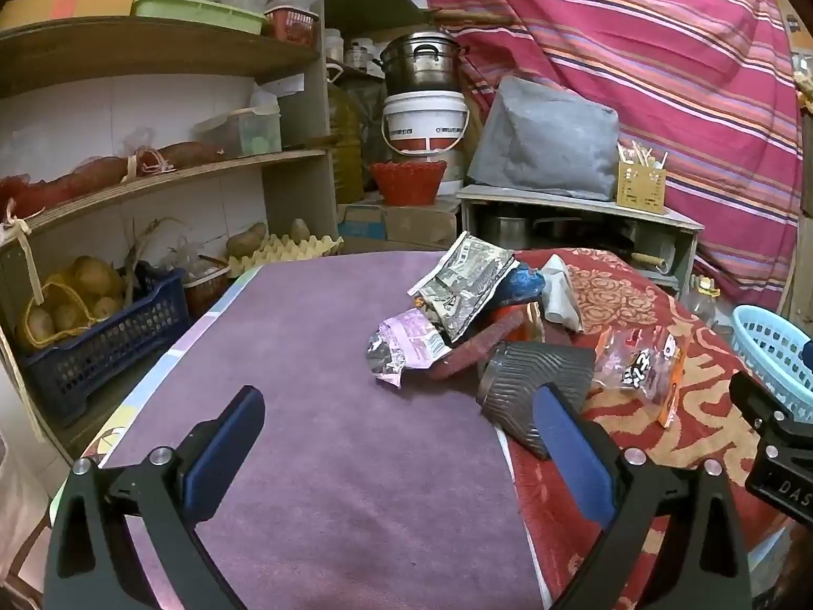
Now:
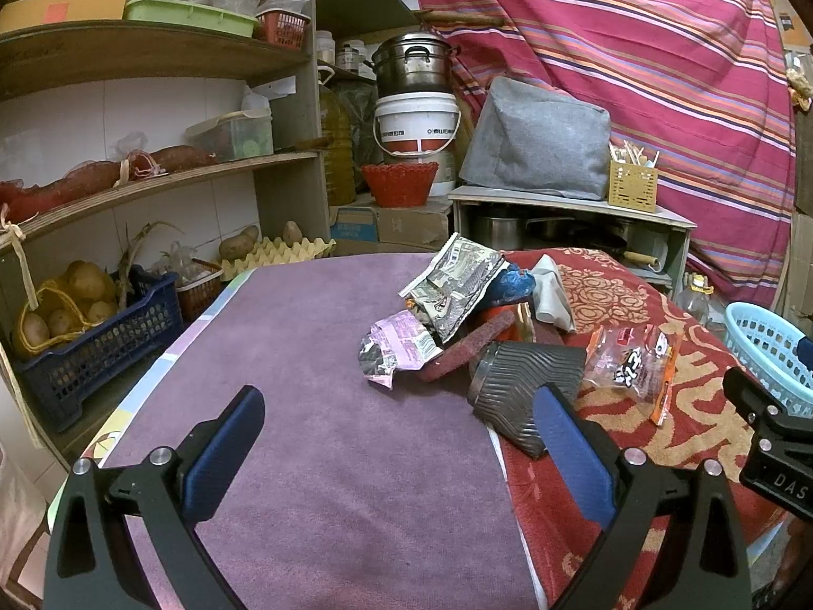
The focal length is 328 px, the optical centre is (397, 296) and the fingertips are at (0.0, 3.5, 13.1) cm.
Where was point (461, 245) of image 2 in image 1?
[470, 244]
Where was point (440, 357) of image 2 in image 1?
[449, 357]
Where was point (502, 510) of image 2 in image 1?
[509, 510]
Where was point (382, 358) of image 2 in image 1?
[391, 356]
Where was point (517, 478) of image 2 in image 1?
[525, 479]
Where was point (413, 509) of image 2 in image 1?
[420, 509]
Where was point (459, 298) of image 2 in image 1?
[468, 297]
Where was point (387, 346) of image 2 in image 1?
[396, 344]
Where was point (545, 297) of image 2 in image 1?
[554, 297]
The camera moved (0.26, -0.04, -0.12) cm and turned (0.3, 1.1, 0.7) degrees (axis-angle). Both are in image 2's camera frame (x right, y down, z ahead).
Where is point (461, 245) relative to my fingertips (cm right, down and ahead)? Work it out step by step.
Same point in image 1: (470, 244)
Lens distortion: small
With the camera's turn undone = (470, 244) rotated by (-0.3, -1.1, -0.7) degrees = (463, 245)
Shift in x = 463 - 461 = 2 px, too small to triangulate
Estimated depth: about 33.3 cm
Right of the camera: about 6.6 cm
Down from the camera: about -5.3 cm
Offset = (right, down, depth) - fingertips = (6.6, -5.3, 33.3) - (0.0, 3.5, 13.1) = (6.6, -8.8, 20.2) cm
Would closing now pinch that exact spot? no
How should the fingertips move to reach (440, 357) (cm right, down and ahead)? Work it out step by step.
Same point in image 1: (449, 357)
Lens distortion: small
With the camera's turn undone = (449, 357) rotated by (-0.3, -1.1, -0.7) degrees = (443, 358)
Shift in x = 443 - 440 = 3 px, too small to triangulate
Estimated depth: about 24.7 cm
Right of the camera = (x - centre x) * depth / focal length = (440 - 397) * 24.7 / 328 = 3.2 cm
Down from the camera = (y - centre y) * depth / focal length = (357 - 296) * 24.7 / 328 = 4.6 cm
Offset = (right, down, depth) - fingertips = (3.2, 4.6, 24.7) - (0.0, 3.5, 13.1) = (3.2, 1.1, 11.6) cm
Would closing now pinch that exact spot? no
